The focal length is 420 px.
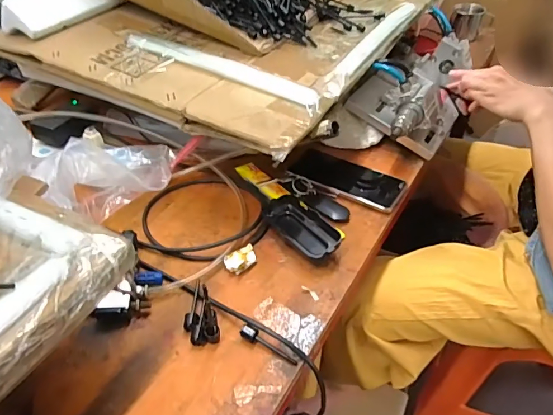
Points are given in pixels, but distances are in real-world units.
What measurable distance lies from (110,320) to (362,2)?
28.54 inches

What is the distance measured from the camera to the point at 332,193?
1.983 feet

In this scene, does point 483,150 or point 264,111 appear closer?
point 264,111

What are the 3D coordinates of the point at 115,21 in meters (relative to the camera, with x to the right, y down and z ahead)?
(-0.272, -0.314, 0.698)

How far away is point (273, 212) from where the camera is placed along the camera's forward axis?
1.833 ft

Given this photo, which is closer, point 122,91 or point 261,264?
point 261,264

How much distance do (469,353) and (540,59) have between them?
156.5cm

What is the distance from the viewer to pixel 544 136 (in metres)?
0.585

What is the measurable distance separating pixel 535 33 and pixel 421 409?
5.305 feet

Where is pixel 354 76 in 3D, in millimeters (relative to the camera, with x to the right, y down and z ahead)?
(110, -186, 610)

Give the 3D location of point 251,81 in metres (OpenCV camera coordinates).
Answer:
(-0.034, -0.173, 0.580)

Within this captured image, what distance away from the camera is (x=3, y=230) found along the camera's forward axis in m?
0.342

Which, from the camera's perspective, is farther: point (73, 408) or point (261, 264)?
point (261, 264)

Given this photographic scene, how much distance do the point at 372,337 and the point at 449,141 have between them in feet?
1.962

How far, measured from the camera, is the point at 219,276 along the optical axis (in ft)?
1.606

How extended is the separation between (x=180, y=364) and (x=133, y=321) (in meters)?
0.074

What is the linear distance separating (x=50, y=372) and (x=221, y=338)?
0.551 ft

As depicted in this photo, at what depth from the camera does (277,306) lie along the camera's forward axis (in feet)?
1.533

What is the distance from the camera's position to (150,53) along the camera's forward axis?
2.068ft

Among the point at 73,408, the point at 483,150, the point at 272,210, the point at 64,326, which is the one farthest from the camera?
the point at 483,150

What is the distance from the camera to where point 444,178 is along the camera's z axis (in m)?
1.027

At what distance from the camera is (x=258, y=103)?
1.784 ft

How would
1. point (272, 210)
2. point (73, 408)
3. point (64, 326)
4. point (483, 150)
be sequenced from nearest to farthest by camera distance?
point (64, 326) < point (73, 408) < point (272, 210) < point (483, 150)
